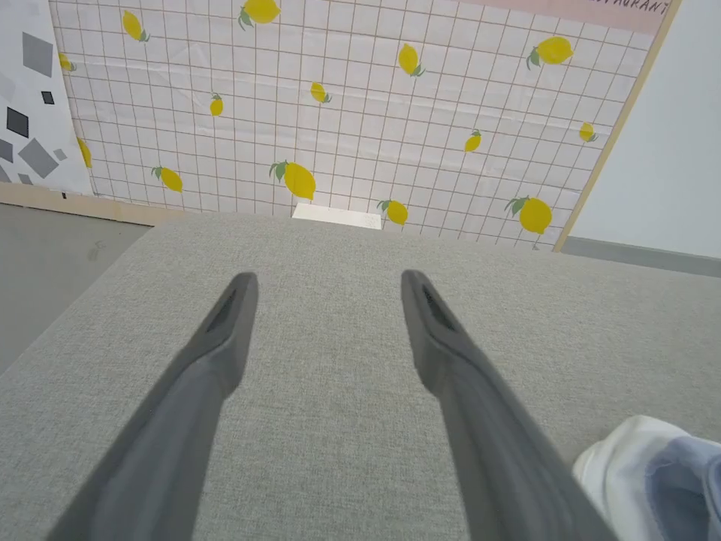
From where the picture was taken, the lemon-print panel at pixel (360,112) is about 77.1cm away.
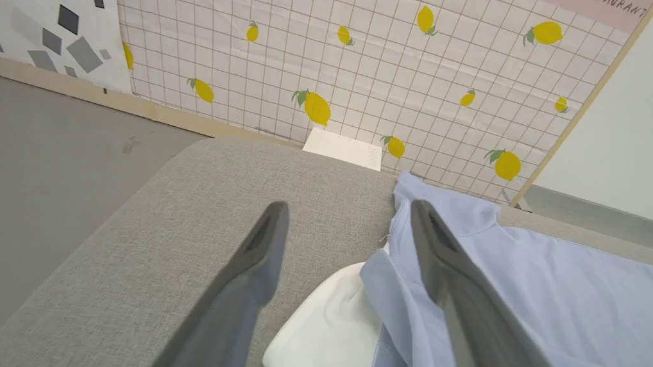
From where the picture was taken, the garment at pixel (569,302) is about 29.7cm away.
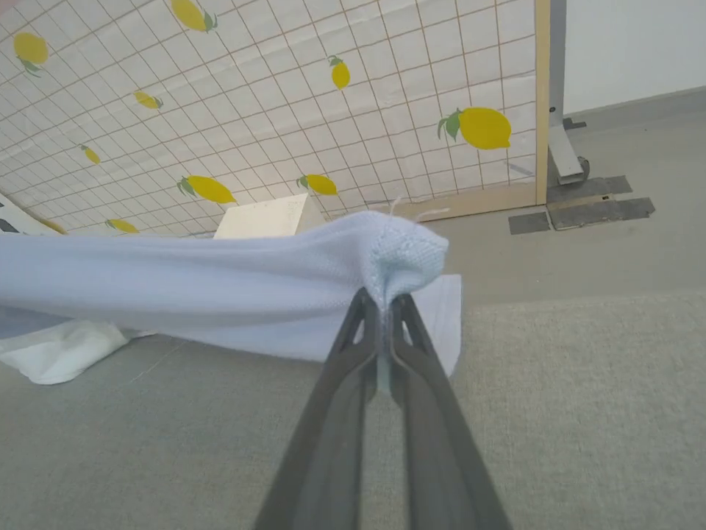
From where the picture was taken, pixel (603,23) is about 54.9cm away.
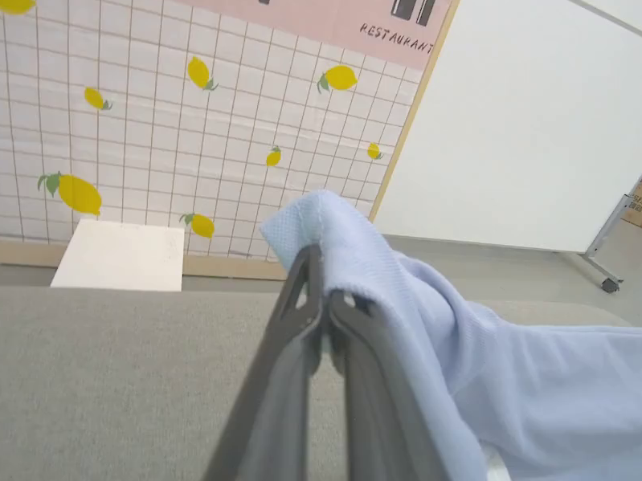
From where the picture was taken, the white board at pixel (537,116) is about 115.4cm away.
